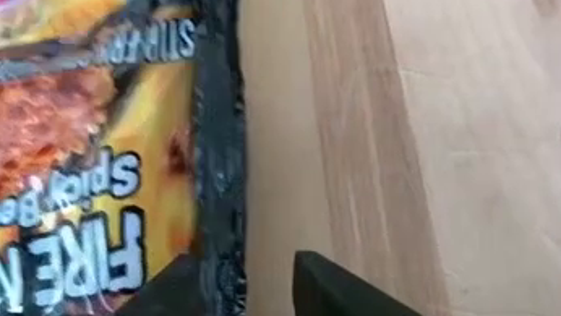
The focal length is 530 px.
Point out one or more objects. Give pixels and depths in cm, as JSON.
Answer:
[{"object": "dark Fire Noodle packet", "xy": [31, 196], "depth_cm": 12.6}]

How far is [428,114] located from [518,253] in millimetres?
40

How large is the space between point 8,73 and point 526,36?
13.3 centimetres

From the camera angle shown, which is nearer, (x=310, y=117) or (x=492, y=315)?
(x=492, y=315)

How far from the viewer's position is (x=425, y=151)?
0.14 metres

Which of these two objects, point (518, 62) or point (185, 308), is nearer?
point (185, 308)

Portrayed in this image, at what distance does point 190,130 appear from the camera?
12.2 cm

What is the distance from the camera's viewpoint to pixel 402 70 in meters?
0.15

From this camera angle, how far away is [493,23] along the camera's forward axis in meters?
0.15

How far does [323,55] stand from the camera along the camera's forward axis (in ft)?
0.53

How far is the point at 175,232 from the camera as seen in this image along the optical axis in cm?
12.1

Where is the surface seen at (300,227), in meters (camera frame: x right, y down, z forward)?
(0.005, 0.019, 0.148)

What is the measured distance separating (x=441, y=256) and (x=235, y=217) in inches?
2.04

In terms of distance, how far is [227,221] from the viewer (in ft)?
0.39

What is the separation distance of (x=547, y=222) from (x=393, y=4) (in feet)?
0.24

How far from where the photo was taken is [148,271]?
4.70 inches

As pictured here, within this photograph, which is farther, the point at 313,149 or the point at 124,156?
the point at 313,149

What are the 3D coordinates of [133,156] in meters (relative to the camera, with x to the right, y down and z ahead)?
(-0.034, 0.000, 0.119)
